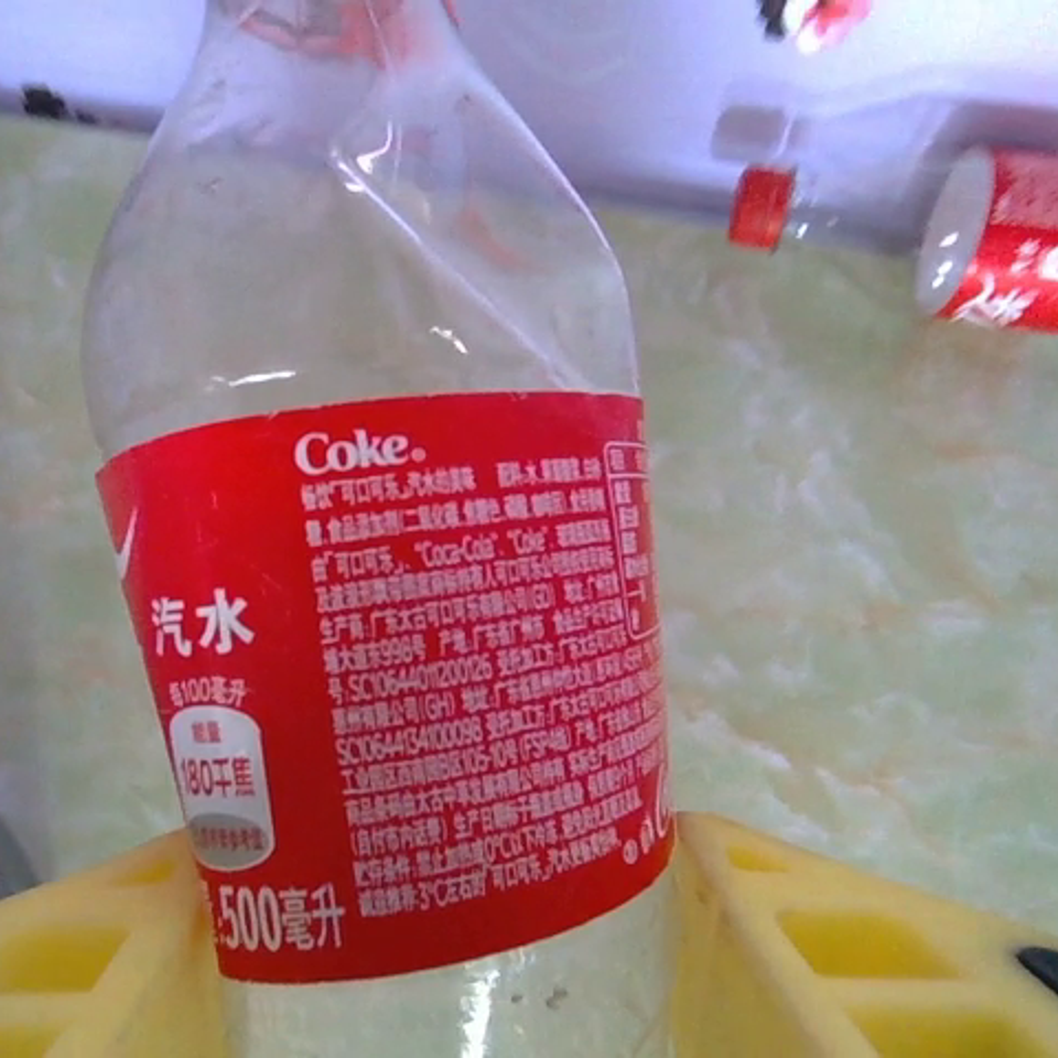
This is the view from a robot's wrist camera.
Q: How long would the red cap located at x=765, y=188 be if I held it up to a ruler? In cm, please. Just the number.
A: 3.0
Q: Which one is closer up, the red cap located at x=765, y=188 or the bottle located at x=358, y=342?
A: bottle
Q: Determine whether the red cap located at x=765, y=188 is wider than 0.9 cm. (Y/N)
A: Y
